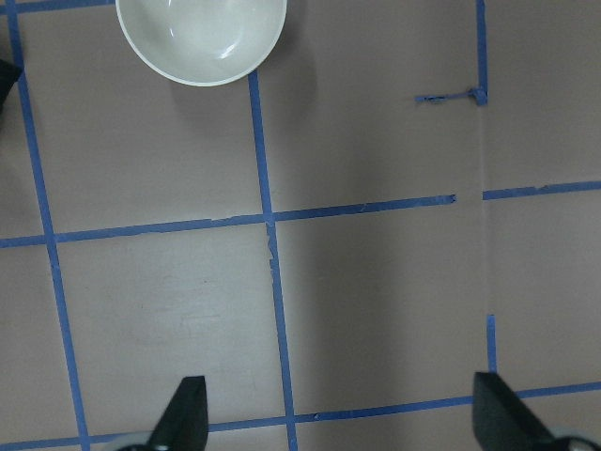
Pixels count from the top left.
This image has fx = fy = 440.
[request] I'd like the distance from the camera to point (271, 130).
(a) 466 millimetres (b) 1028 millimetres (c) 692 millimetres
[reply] a
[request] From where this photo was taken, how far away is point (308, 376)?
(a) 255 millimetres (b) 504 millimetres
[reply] b
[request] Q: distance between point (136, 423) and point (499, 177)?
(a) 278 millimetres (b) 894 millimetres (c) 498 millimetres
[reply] c
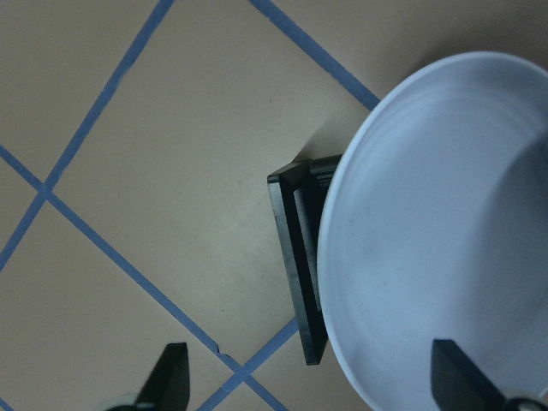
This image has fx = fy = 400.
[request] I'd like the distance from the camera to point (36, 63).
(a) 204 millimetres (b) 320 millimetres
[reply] b
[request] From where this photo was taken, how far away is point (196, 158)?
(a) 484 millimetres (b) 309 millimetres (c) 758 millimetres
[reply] b
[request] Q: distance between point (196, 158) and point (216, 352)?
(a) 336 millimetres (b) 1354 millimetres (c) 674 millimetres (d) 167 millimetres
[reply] d
